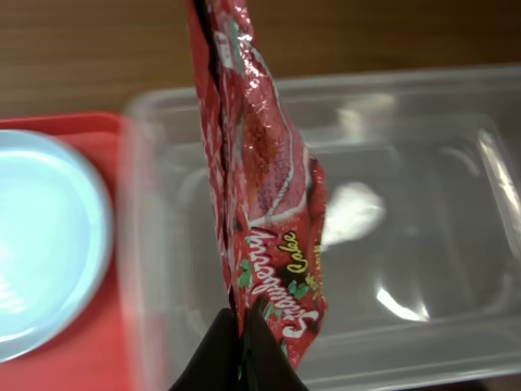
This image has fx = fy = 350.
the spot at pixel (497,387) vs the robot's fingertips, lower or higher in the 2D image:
lower
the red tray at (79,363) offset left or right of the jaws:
left by 123 millimeters
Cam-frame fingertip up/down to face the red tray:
down
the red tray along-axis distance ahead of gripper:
118 millimeters
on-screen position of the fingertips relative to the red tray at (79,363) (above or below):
above
